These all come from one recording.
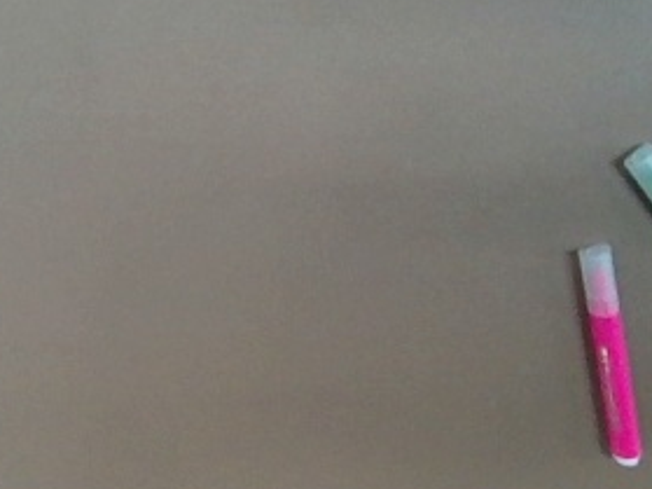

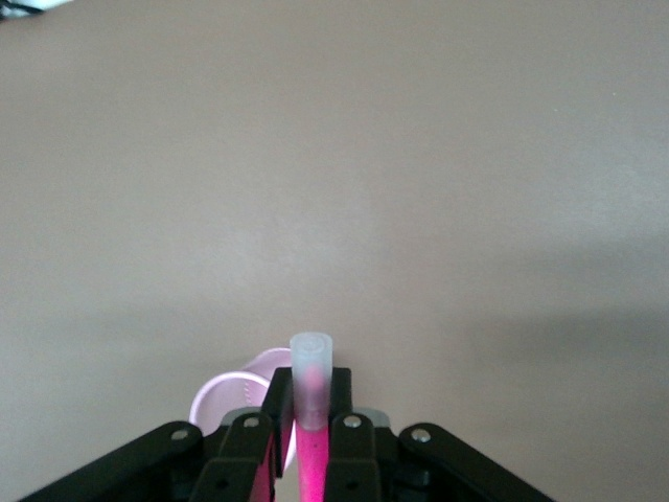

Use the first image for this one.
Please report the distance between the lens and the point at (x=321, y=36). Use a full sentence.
The point at (x=321, y=36) lies at roughly 419 mm from the camera.

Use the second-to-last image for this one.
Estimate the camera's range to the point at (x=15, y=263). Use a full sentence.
Along the camera's viewing axis, the point at (x=15, y=263) is 432 mm out.

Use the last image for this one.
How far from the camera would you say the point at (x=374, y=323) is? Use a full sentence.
The point at (x=374, y=323) appears at a camera distance of 388 mm.

